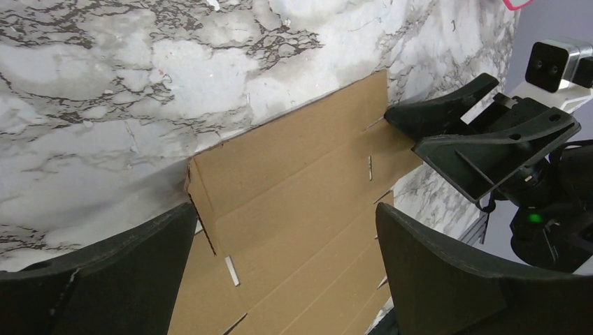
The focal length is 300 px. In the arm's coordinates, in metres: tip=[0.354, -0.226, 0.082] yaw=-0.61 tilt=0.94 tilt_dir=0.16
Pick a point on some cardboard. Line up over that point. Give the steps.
Cardboard: at (287, 185)
Spot straight below the gripper: (215, 180)
Gap right in the image ≈ 0.061 m
Gap up in the image ≈ -0.017 m
Image right, in the arm's axes = (cos(yaw), sin(yaw)) = (cos(-0.61), sin(-0.61)) = (0.820, -0.573)
Image up, in the arm's axes = (-sin(yaw), cos(yaw)) = (0.573, 0.820)
Move = gap right * image right + gap up * image up = 0.061 * (0.820, -0.573) + (-0.017) * (0.573, 0.820) = (0.040, -0.049) m
Target = tip + move = (0.354, -0.226) + (0.040, -0.049) = (0.394, -0.275) m
Distance to move = sqrt(0.040^2 + (-0.049)^2) = 0.063 m
Already lined up (within 0.02 m)? 0.063 >= 0.02, so no
